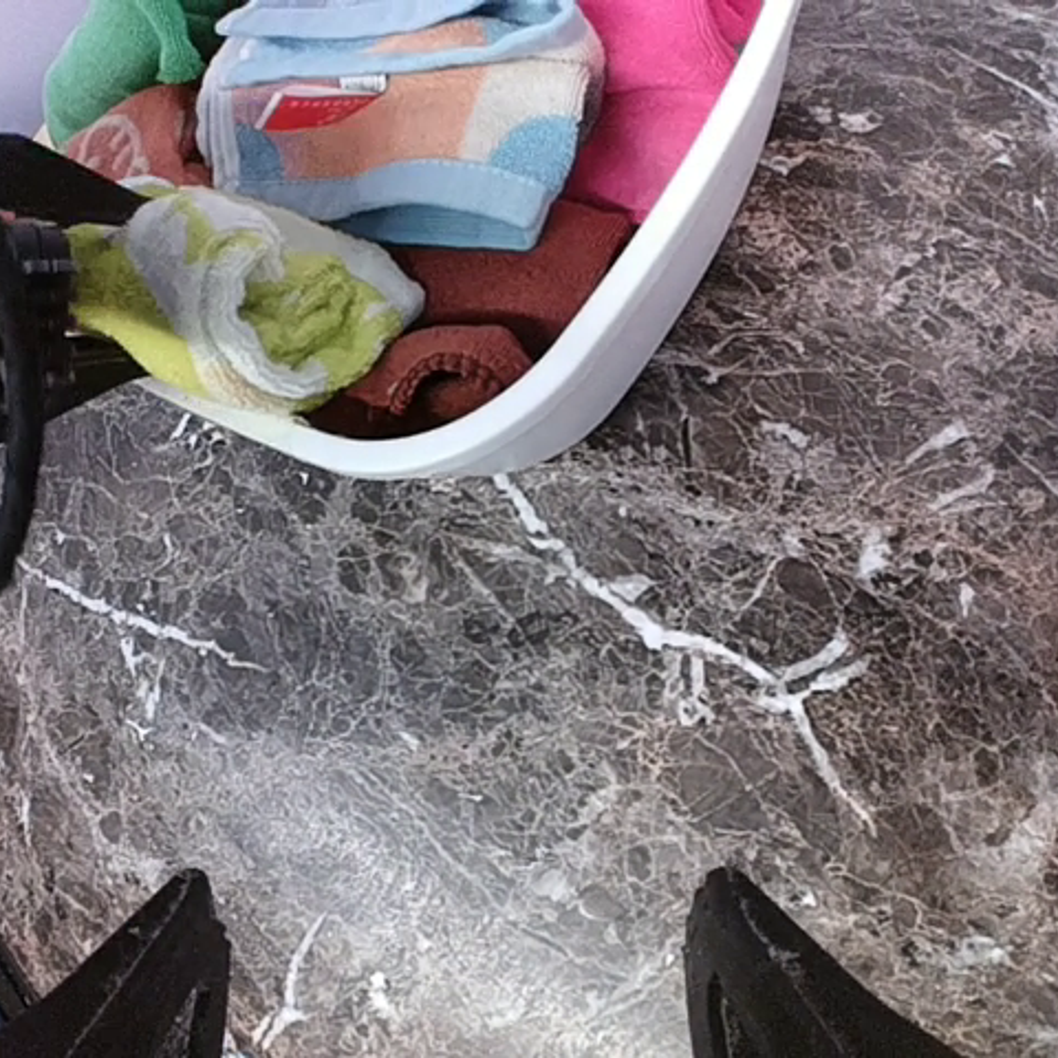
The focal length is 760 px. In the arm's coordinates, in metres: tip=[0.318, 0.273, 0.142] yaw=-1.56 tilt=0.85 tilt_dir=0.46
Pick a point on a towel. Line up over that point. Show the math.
Towel: at (250, 307)
Going straight down, the gripper lands at: (654, 823)
Gap right in the image ≈ -0.064 m
Gap up in the image ≈ 0.125 m
Image right, in the arm's axes = (cos(yaw), sin(yaw)) = (cos(-1.56), sin(-1.56)) = (0.011, -1.000)
Image up, in the arm's axes = (-sin(yaw), cos(yaw)) = (1.000, 0.011)
Move = gap right · image right + gap up · image up = -0.064 · (0.011, -1.000) + 0.125 · (1.000, 0.011) = (0.124, 0.065) m
New position = tip + move = (0.318, 0.273) + (0.124, 0.065) = (0.442, 0.338) m
Length of the move = √(0.124² + 0.065²) = 0.140 m
Lined up before the move (within 0.02 m)? 0.140 ≥ 0.02, so no
